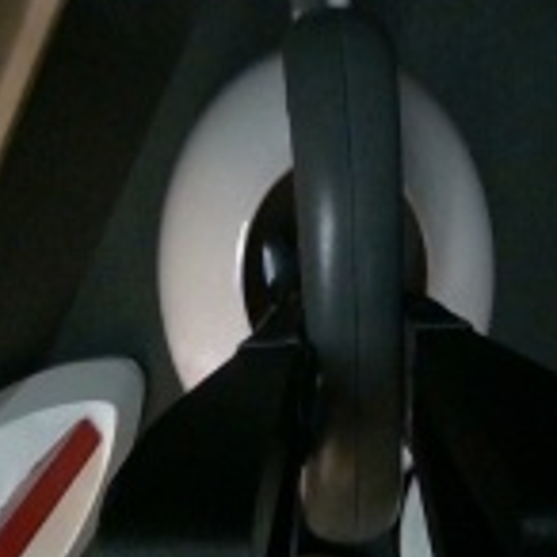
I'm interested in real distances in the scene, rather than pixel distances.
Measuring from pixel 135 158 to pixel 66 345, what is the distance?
7.1cm

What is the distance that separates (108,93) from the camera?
25.3 centimetres

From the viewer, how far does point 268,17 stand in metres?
0.24

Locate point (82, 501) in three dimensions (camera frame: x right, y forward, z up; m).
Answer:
(-0.077, 0.244, -0.066)

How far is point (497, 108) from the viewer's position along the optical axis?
243 millimetres

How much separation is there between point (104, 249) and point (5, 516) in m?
0.09

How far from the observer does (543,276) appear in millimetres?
255

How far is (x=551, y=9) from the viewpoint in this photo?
235mm

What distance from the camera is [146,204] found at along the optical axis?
260 mm

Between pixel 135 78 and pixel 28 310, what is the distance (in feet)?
0.30

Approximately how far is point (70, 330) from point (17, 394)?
1.14 inches

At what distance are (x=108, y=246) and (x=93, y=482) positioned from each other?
0.07 meters

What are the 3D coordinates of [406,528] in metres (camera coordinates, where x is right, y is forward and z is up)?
(0.057, 0.267, -0.083)

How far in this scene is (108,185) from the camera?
0.852ft

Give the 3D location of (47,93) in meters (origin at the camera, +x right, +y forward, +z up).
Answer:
(-0.096, 0.255, 0.058)

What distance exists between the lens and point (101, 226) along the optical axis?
0.26 meters

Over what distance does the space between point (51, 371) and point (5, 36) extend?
10.4 cm

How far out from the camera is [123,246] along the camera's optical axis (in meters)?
0.26
